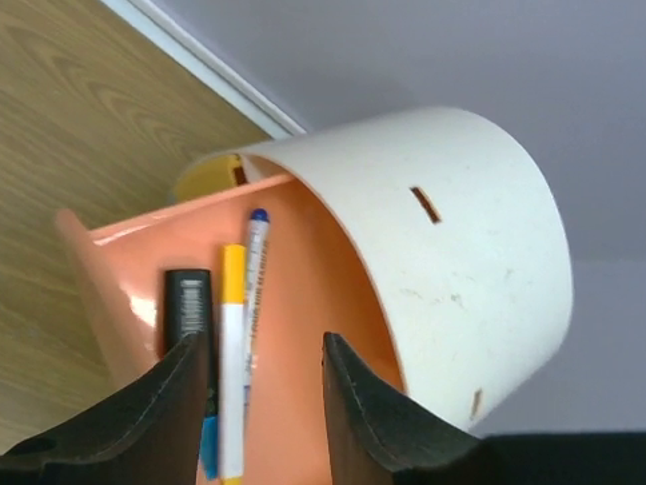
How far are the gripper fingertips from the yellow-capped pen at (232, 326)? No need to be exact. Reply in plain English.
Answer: Approximately 11 centimeters.
